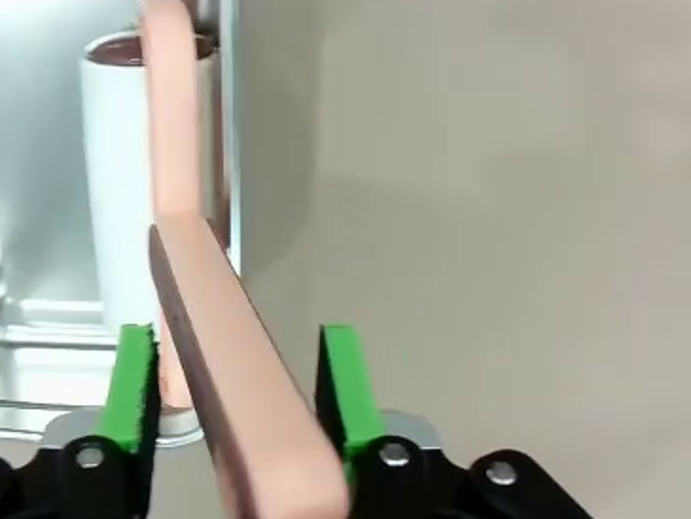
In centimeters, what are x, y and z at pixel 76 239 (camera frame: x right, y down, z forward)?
(-10.5, -0.7, 25.5)

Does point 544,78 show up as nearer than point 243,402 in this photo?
No

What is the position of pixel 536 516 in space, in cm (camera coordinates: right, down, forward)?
(2.9, 3.9, 9.7)

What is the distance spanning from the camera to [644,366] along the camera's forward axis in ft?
1.046

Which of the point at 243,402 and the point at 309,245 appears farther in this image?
the point at 309,245

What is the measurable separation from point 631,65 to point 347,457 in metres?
0.204

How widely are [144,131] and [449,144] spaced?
116 mm

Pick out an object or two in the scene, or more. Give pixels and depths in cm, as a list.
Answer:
- handle (214, 355): 12.5 cm

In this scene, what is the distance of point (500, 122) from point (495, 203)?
1.31 inches

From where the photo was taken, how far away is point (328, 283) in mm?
276

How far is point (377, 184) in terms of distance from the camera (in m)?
0.258

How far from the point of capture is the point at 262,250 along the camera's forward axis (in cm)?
26.6

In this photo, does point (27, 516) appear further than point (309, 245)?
No

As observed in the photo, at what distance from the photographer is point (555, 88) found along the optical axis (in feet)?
0.810

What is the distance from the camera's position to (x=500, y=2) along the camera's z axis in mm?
230

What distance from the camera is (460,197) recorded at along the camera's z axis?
10.41 inches

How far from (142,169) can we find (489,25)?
0.131 m

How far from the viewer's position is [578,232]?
10.93 inches
